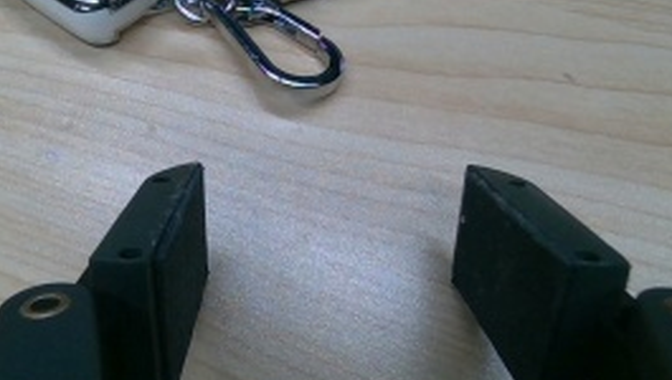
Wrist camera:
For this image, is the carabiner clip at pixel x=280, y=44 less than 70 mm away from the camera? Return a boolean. False
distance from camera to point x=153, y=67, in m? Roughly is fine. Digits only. 0.13
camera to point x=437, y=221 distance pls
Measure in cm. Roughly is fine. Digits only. 12
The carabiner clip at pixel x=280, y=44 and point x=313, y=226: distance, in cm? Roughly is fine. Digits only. 5
